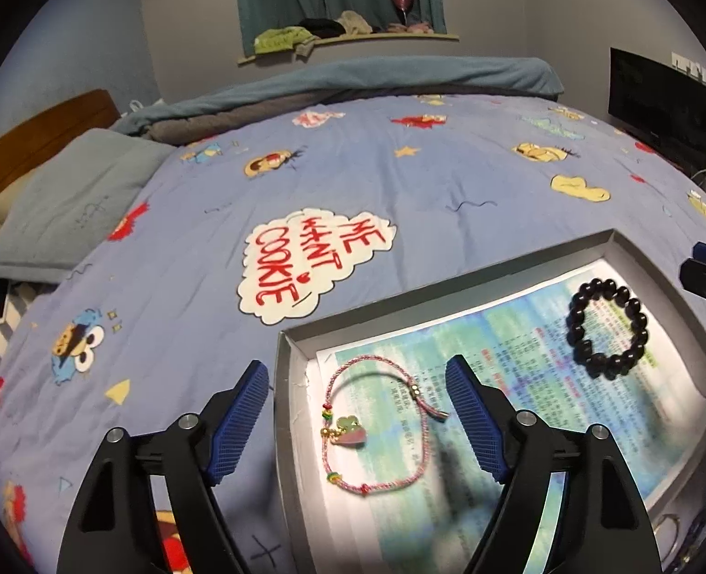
> Please report the distance between the lens and the point at (388, 530). [mm] Reply in plain English.
Maybe 102 mm.
> Estimate the true distance between the point at (447, 441) and the point at (247, 109). [mm] Reply in plain English.
About 1017 mm, straight-line.
> Depth to the point at (428, 407), please. [mm] Reply in plain English.
148 mm, roughly.
> How much extra depth does the point at (410, 88) have over the point at (447, 441)? [mm] Reply in plain English.
Estimated 668 mm.
> Estimate the camera's range to the point at (194, 171). [mm] Reply in plain English.
Depth: 519 mm.
> Camera distance of the point at (247, 109)? [mm] Reply in plain English.
771 mm or so.
